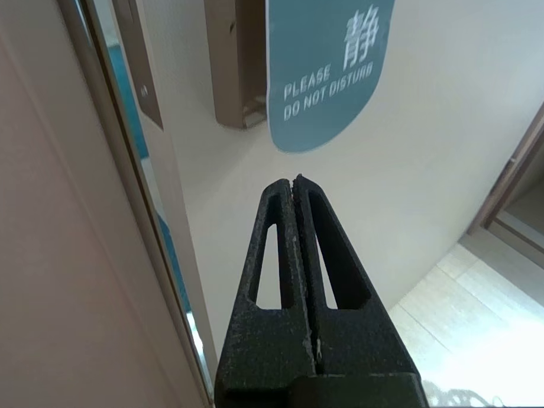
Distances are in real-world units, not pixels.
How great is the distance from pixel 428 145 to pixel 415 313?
2.046ft

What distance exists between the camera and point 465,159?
70.6 centimetres

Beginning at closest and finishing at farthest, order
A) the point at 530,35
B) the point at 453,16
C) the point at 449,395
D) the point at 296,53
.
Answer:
1. the point at 296,53
2. the point at 453,16
3. the point at 530,35
4. the point at 449,395

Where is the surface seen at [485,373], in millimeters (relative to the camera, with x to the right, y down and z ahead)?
(513, 408, 931)

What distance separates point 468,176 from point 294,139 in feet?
2.287

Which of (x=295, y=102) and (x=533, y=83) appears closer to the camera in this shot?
(x=295, y=102)

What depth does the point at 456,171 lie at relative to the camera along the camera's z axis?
0.711 meters

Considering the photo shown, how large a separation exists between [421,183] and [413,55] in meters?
0.281

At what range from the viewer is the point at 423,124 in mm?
490

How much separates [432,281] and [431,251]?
14.9cm

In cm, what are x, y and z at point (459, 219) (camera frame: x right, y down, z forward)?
(47.2, 4.0, 98.7)

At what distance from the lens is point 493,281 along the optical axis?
3.507 feet

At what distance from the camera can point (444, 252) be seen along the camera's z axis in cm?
109.2

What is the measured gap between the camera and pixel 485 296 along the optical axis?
41.09 inches

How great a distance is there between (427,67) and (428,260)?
695mm

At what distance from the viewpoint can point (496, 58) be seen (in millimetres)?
529

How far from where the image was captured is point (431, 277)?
42.41 inches

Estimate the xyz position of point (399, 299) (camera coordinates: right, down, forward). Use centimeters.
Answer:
(33.9, 25.5, 103.3)

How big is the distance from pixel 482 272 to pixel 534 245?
0.165 metres

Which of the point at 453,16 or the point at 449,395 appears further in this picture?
the point at 449,395

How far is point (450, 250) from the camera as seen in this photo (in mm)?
1127

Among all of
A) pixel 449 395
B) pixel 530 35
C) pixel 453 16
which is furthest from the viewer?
pixel 449 395

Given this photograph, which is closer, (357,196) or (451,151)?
(357,196)
